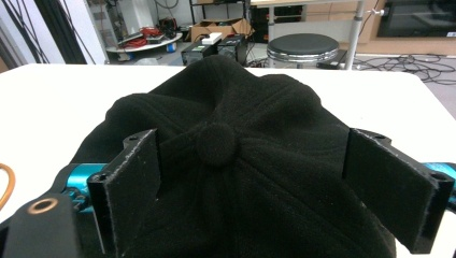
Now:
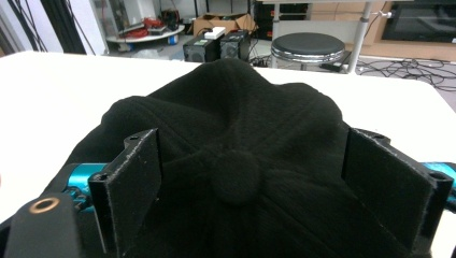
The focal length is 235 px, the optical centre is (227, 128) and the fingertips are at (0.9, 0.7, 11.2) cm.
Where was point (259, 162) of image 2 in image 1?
[235, 131]
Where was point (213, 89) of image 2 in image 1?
[203, 83]
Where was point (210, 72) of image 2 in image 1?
[199, 68]
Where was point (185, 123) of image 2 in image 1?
[178, 111]
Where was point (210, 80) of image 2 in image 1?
[199, 74]
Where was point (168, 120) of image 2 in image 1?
[163, 110]
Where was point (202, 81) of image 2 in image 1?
[193, 76]
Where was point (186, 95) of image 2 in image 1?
[180, 89]
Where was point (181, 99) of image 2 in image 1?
[175, 93]
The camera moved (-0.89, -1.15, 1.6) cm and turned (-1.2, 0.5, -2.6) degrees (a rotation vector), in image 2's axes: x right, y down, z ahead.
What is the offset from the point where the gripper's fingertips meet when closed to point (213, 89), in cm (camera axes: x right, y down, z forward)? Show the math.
Match in image 1: (203, 83)
Lens distortion: small
Without the rotation = (203, 83) rotated by (1.2, -0.5, 2.6) degrees = (203, 77)
Shift in y = 77 - 89 = -12 px
Pixels from centre = 77 - 128 = -51 px
Depth = (focal length * move down - pixels from centre * move ahead) / shift = (235 * (-1.15) - (-51) * 1.6) / (-12) = (-270.25 - (-81.6)) / (-12) = -188.65 / (-12) = 15.7 cm
Right of the camera = (x - centre x) * depth / focal length = (213 - 227) * 15.7 / 235 = -0.9 cm
Down from the camera = (y - centre y) * depth / focal length = (89 - 128) * 15.7 / 235 = -2.6 cm
Offset = (right, down, depth) - fingertips = (-0.9, -2.6, 15.7) - (0.9, 0.7, 11.2) = (-1.8, -3.3, 4.5) cm
Between the fingers? no
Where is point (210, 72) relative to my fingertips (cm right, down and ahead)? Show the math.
Match in image 1: (199, 68)
Lens distortion: small
Without the rotation = (199, 68) rotated by (1.2, -0.5, 2.6) degrees = (200, 61)
Shift in y = 61 - 72 = -11 px
Pixels from centre = 61 - 128 = -67 px
Depth = (focal length * move down - pixels from centre * move ahead) / shift = (235 * (-1.15) - (-67) * 1.6) / (-11) = (-270.25 - (-107.2)) / (-11) = -163.05 / (-11) = 14.8 cm
Right of the camera = (x - centre x) * depth / focal length = (210 - 227) * 14.8 / 235 = -1.1 cm
Down from the camera = (y - centre y) * depth / focal length = (72 - 128) * 14.8 / 235 = -3.5 cm
Offset = (right, down, depth) - fingertips = (-1.1, -3.5, 14.8) - (0.9, 0.7, 11.2) = (-2.0, -4.2, 3.6) cm
Between the fingers? no
